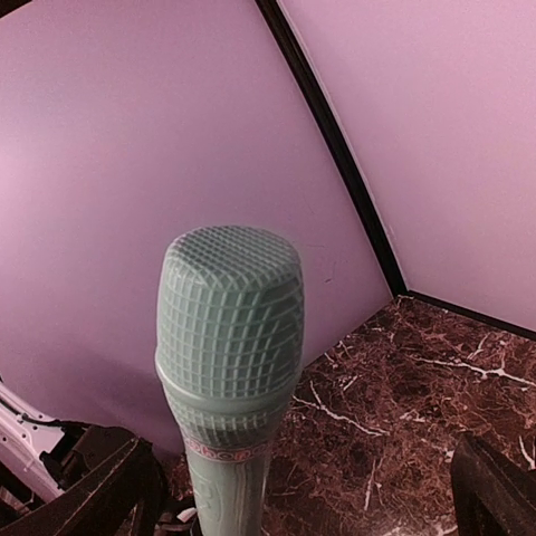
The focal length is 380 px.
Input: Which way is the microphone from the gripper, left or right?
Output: left
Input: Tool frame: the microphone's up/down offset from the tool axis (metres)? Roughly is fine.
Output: up: 0.05
